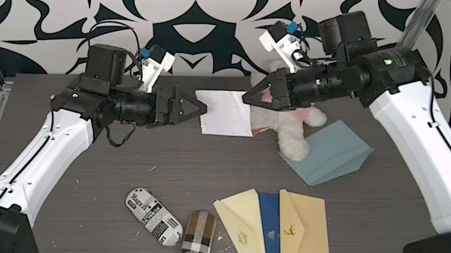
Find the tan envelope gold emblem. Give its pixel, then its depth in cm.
(304, 252), 88.4 cm
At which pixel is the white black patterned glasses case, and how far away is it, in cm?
(147, 209), 92.2 cm
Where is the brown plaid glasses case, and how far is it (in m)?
(194, 252), 0.862 m
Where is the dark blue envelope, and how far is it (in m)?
(270, 203), 0.957 m
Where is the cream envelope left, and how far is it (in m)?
(240, 214), 0.947 m
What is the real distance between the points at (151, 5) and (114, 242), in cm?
60.2
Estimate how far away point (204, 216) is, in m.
0.917
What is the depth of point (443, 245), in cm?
46.2
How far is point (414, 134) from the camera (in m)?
0.494
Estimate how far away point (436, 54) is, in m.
1.050
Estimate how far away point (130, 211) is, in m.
0.940
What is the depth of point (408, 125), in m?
0.497
